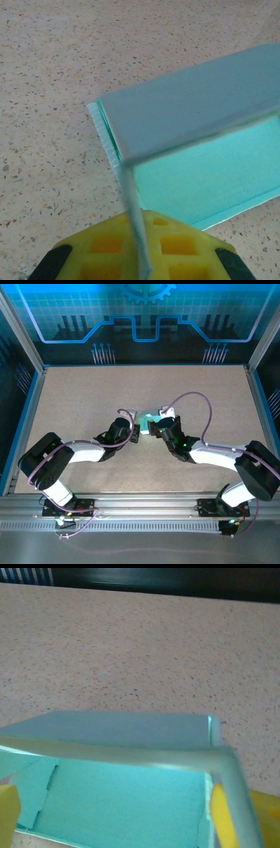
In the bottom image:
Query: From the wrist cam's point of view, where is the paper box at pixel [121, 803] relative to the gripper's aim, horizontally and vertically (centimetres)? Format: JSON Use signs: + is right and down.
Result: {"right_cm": 0.7, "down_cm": 8.2}
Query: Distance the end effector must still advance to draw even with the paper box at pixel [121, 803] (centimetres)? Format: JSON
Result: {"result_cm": 7.0}
